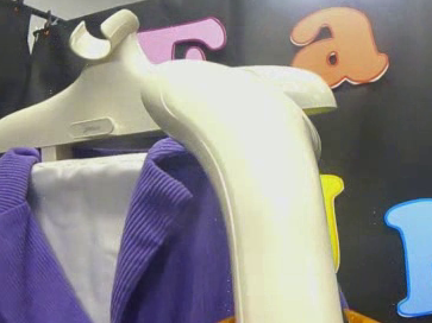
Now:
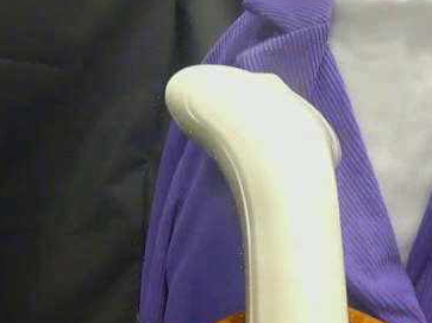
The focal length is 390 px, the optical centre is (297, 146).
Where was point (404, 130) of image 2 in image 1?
[97, 281]
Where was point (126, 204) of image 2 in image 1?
hidden
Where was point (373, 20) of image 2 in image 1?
[58, 195]
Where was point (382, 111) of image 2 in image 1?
[81, 271]
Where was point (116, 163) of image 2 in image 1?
hidden
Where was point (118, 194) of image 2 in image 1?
hidden
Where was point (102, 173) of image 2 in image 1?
out of view
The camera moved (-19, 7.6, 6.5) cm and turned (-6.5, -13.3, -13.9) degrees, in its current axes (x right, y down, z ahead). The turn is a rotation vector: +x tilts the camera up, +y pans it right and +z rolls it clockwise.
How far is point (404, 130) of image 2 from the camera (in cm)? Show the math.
Match in image 1: (97, 281)
Lens distortion: too large to triangulate
Estimated depth ~ 25.3 cm
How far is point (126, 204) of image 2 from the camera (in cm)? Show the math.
Match in image 1: hidden, so can't triangulate
Estimated depth ~ 79.6 cm
